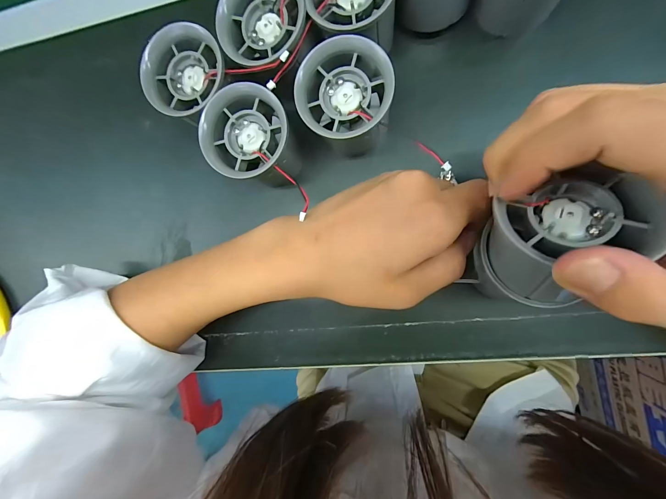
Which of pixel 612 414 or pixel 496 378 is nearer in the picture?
pixel 496 378

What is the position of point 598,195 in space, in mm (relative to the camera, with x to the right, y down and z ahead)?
(104, -21, 118)

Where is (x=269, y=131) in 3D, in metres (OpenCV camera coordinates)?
(-0.039, -0.073, 0.187)

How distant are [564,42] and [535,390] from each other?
32.0cm

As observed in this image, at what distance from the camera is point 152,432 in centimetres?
18.4

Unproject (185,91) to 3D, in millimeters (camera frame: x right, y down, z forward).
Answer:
(-98, -104, 201)

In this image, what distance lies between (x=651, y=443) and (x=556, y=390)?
507 mm

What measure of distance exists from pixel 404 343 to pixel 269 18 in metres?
0.229

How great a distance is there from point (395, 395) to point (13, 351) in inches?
12.04

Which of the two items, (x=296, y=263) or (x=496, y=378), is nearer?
(x=296, y=263)

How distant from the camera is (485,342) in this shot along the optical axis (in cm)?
20.7

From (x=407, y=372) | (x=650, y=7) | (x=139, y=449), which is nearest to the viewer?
(x=139, y=449)

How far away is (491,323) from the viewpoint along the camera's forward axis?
20.7 cm

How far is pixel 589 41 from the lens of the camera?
196mm

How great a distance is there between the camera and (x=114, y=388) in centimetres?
18.5

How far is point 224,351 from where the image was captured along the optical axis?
24.2 centimetres

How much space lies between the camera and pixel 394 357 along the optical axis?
21.7 centimetres

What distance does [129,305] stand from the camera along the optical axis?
18.3cm

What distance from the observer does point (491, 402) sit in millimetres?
321

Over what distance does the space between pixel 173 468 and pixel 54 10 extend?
1.729 feet

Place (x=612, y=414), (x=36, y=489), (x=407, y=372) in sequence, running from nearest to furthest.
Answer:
(x=36, y=489) < (x=407, y=372) < (x=612, y=414)

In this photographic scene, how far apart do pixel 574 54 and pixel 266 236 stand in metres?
0.231

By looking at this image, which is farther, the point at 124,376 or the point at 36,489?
the point at 124,376
